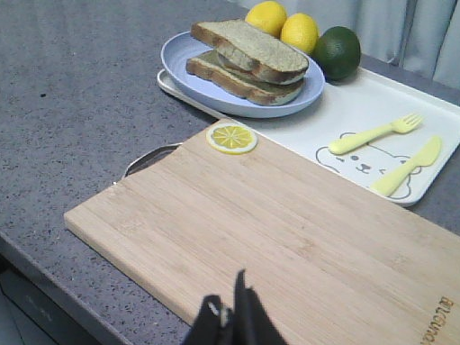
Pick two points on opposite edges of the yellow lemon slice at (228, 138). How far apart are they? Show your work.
Real size ~ 5.7 cm
Opposite edges: (207, 138), (257, 138)
Size in the image = 257 - 207 = 50 px
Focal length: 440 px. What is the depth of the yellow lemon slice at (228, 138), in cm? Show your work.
Depth = focal length * real size / size in the image = 440 * 5.7 / 50 = 50.2 cm
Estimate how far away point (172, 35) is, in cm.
73.3
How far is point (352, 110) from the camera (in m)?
0.61
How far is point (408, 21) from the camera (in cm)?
69.5
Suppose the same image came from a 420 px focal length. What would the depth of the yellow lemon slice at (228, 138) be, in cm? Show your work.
Depth = focal length * real size / size in the image = 420 * 5.7 / 50 = 47.9 cm
